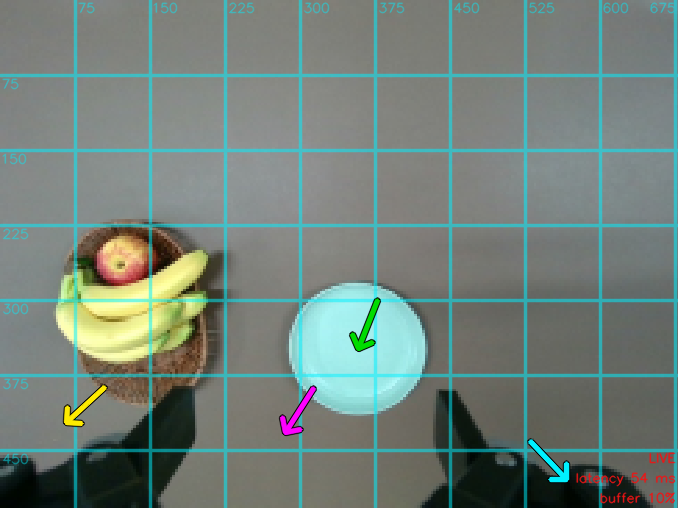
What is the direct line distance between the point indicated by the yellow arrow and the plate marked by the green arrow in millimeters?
494 millimeters
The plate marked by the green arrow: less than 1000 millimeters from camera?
yes
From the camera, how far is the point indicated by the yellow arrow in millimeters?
661 millimeters
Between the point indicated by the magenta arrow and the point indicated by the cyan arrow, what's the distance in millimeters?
603 millimeters
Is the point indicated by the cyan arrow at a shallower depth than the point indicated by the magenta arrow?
yes
